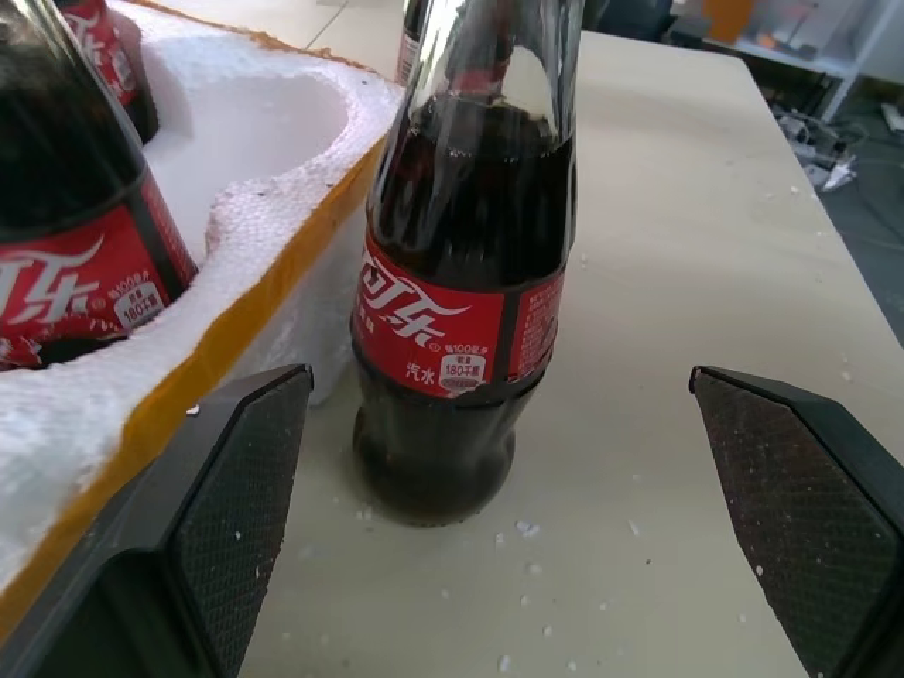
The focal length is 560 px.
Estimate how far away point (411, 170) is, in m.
0.115
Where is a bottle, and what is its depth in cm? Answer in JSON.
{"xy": [472, 194], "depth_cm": 11.3}
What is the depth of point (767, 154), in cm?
42.9
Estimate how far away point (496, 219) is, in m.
0.115
